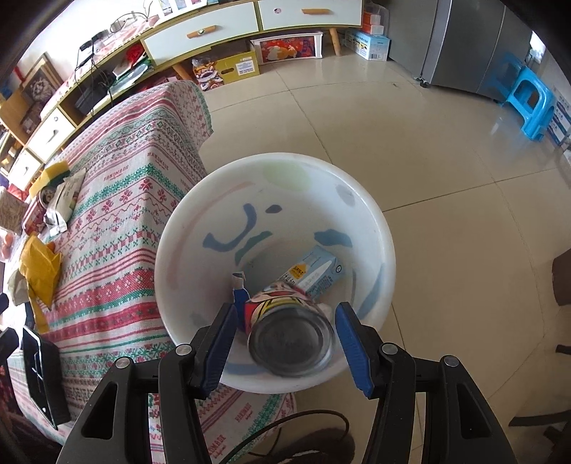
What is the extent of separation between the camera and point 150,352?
13.2 cm

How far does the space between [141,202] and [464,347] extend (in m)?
0.66

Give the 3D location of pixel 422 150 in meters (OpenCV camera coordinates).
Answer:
(0.423, -0.313, 0.538)

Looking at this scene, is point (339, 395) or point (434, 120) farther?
point (434, 120)

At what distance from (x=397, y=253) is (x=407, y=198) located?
15.7cm

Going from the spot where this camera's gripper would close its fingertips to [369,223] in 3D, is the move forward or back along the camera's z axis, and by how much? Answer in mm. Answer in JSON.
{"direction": "forward", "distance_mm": 26}

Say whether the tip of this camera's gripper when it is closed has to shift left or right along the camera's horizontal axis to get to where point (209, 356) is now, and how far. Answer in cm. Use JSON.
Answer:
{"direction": "left", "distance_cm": 3.0}

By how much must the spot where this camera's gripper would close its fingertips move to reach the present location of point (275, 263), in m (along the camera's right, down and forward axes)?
(-0.019, -0.018, 0.214)

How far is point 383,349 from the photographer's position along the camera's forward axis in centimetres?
7.3

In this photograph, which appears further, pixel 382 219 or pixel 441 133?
pixel 441 133

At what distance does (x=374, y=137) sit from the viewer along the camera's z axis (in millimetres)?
564

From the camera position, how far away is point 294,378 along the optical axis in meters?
0.13

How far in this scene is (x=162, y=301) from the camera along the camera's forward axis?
15.1 centimetres

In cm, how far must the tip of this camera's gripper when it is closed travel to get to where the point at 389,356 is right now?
7.0

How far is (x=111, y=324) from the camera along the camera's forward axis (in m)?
0.14

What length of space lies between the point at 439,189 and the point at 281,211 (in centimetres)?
51.3

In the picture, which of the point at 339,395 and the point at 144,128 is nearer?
the point at 144,128

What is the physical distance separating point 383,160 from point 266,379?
599mm

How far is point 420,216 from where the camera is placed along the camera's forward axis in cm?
47.4

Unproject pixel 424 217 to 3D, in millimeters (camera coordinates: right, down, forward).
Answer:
(345, -84, 471)

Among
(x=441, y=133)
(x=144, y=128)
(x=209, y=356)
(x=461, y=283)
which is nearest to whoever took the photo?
(x=209, y=356)

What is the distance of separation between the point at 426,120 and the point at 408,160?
0.28 metres

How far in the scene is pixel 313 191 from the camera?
19.8 cm

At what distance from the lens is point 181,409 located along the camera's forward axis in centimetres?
4.5

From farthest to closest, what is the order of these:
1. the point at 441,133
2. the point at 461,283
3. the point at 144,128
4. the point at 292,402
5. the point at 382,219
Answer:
1. the point at 441,133
2. the point at 461,283
3. the point at 292,402
4. the point at 144,128
5. the point at 382,219

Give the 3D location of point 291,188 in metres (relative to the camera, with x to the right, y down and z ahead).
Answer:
(0.004, -0.061, 0.207)

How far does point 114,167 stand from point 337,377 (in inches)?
20.20
